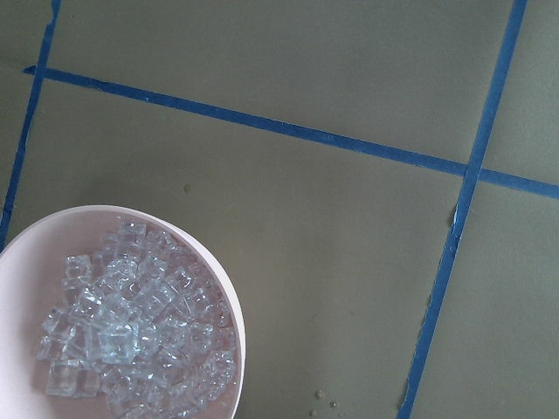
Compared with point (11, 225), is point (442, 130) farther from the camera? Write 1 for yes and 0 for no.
0

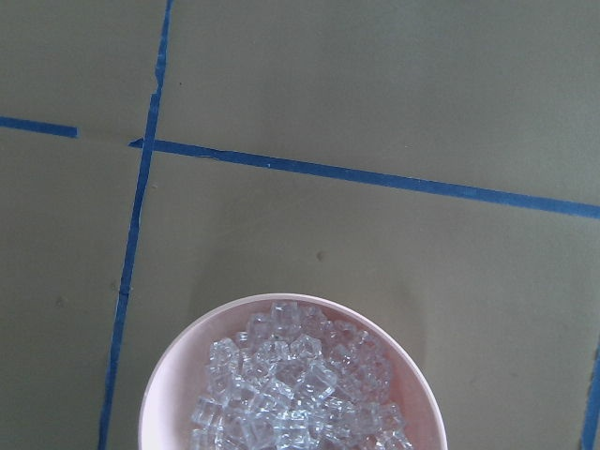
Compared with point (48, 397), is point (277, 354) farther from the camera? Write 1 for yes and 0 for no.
0

